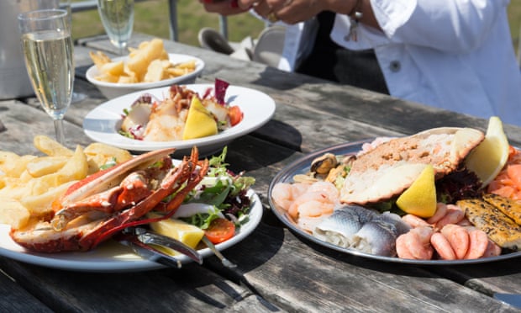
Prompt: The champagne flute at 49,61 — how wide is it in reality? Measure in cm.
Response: Around 5.5 centimeters, I'd say.

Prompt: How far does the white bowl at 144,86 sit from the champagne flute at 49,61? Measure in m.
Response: ~0.229 meters

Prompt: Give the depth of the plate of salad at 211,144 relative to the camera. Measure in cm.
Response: Somewhere near 118.1 centimeters.

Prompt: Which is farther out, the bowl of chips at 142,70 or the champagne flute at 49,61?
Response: Probably the bowl of chips.

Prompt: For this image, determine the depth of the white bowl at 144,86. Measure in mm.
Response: Approximately 1404 millimeters.

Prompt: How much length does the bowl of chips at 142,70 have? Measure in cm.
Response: Looks like 17.2 centimeters.

